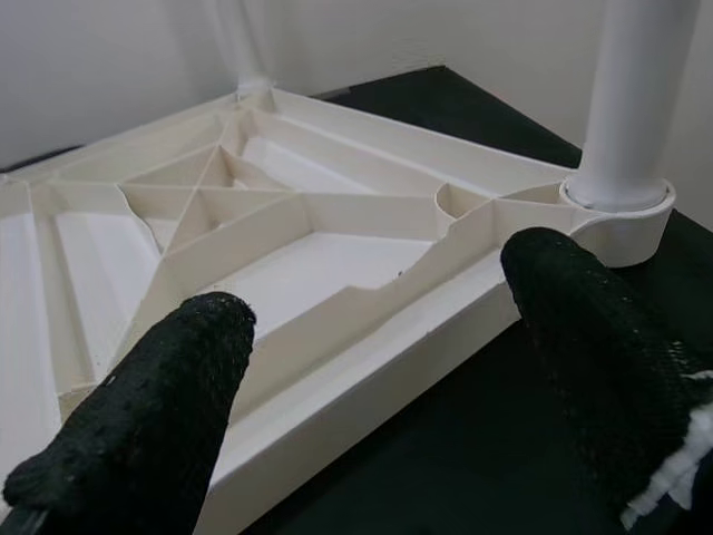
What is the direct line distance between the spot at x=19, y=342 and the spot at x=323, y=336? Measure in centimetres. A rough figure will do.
approx. 19 cm
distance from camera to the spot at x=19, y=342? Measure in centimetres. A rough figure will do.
approx. 26 cm
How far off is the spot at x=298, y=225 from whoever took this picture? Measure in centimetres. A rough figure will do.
approx. 32 cm
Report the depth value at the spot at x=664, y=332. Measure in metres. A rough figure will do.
approx. 0.06 m
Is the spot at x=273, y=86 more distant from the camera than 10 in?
yes
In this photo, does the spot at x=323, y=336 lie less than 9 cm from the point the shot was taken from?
no
